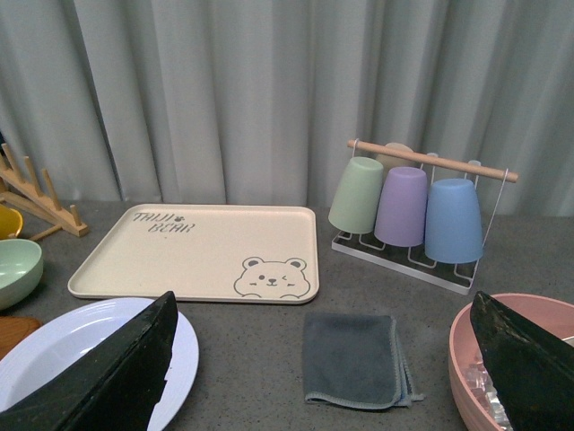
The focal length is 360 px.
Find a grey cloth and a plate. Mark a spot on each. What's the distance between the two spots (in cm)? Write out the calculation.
Grey cloth: at (355, 368), depth ≈ 41.6 cm
Plate: at (224, 253), depth ≈ 62.9 cm
Gap in the image plane ≈ 22.2 cm
Depth gap = 62.9 - 41.6 = 21.3 cm
Straight-line distance = √(gap in the image plane² + depth gap²) = √(22.2² + 21.3²) = 30.8 cm
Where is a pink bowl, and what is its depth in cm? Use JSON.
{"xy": [549, 313], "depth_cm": 39.0}
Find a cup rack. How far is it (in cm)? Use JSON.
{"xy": [409, 260], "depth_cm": 60.1}
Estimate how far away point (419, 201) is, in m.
0.522
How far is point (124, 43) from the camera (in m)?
0.624
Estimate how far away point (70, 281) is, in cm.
54.6
